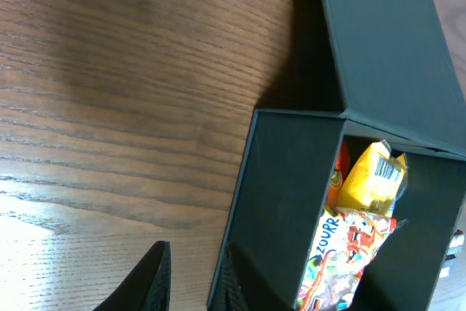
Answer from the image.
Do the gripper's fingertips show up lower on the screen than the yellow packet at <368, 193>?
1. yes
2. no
1
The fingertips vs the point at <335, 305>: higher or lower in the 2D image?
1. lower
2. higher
2
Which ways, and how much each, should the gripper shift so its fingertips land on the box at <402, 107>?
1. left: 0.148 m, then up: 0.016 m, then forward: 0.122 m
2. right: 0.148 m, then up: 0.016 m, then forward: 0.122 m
2
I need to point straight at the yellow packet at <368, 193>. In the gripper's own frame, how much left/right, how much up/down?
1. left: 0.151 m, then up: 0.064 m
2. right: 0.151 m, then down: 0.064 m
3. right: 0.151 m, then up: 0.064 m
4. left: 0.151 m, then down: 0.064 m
2
